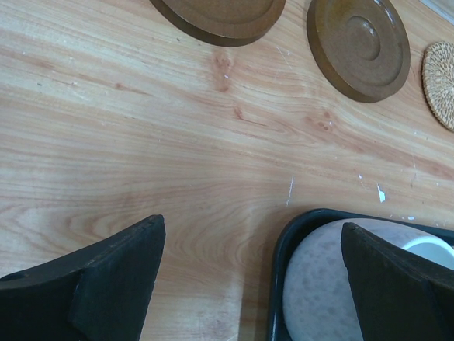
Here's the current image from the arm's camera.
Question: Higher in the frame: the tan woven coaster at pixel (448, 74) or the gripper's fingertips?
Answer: the tan woven coaster at pixel (448, 74)

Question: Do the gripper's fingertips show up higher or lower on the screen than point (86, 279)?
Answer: higher

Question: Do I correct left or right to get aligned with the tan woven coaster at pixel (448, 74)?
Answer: right

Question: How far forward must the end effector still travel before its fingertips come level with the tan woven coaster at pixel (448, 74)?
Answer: around 21.8 cm

